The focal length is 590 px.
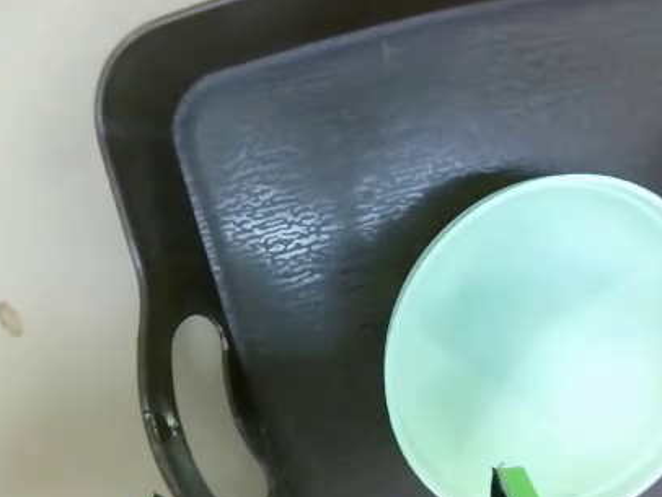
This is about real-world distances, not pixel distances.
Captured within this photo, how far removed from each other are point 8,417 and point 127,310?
72 millimetres

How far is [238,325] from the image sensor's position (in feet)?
0.698

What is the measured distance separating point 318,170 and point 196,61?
57 millimetres

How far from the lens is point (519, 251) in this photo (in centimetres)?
19.4

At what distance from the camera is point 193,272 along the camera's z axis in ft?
0.665

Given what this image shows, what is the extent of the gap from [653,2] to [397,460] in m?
0.221

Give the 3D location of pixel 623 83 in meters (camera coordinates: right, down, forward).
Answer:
(0.120, -0.068, 0.216)

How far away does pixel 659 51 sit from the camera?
0.217 m

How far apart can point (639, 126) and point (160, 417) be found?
0.217 meters

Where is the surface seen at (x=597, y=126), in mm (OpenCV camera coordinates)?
(106, -49, 217)

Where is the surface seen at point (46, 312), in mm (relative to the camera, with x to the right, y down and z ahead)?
(-108, 23, 206)

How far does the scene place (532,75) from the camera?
0.212 m

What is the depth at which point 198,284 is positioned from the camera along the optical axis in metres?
0.204

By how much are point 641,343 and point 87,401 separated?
0.211 metres

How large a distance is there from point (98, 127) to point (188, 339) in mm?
79

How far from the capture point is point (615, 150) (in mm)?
220

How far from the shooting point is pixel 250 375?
215mm

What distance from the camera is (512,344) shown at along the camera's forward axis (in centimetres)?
19.8
